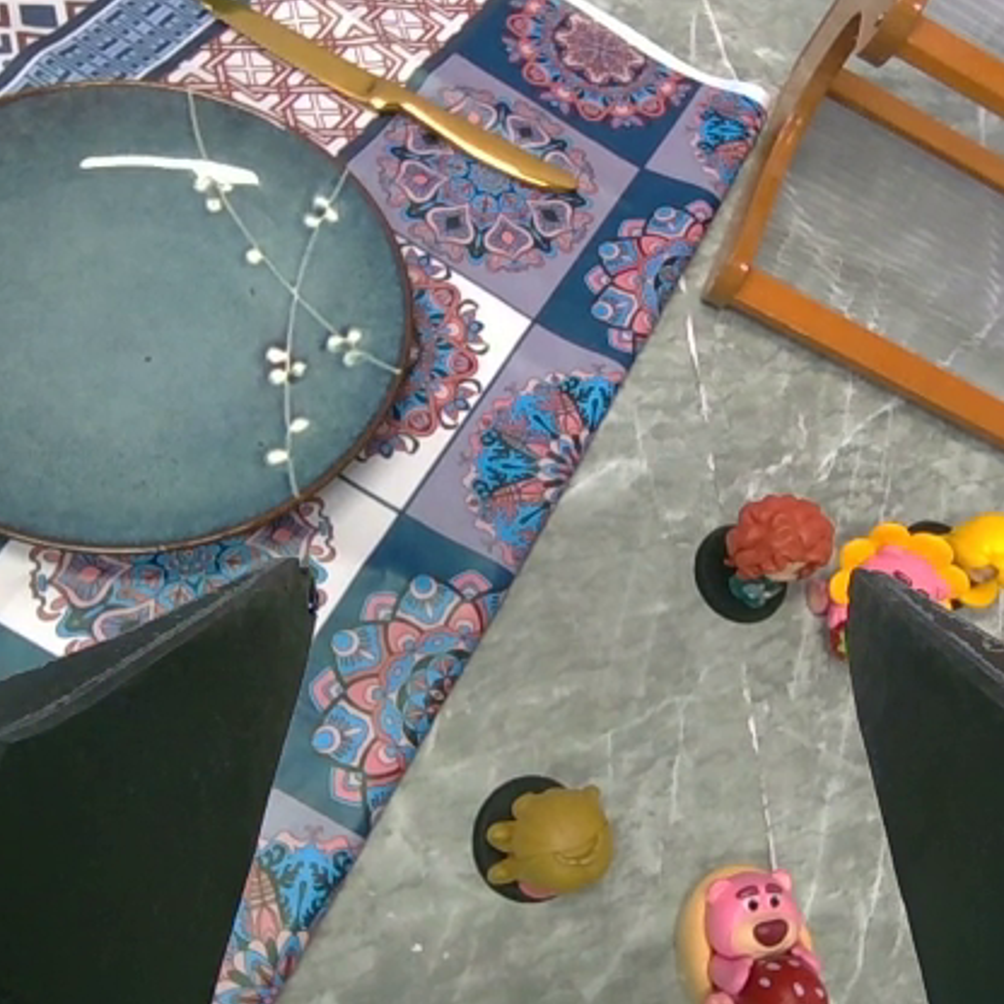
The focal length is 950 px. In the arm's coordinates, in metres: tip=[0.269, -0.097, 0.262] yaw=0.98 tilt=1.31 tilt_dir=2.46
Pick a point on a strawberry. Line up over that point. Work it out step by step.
Strawberry: at (780, 1000)
Where the gripper would land: (402, 760)
Gap right in the image ≈ 0.135 m
Gap up in the image ≈ -0.081 m
Image right, in the arm's axes = (cos(yaw), sin(yaw)) = (cos(0.98), sin(0.98)) = (0.557, 0.830)
Image up, in the arm's axes = (-sin(yaw), cos(yaw)) = (-0.830, 0.557)
Move = gap right * image right + gap up * image up = 0.135 * (0.557, 0.830) + (-0.081) * (-0.830, 0.557) = (0.142, 0.067) m
Goal = tip + move = (0.269, -0.097) + (0.142, 0.067) = (0.411, -0.030) m
Distance to move = sqrt(0.142^2 + 0.067^2) = 0.157 m
Lined up before the move (within 0.02 m)? 0.157 >= 0.02, so no
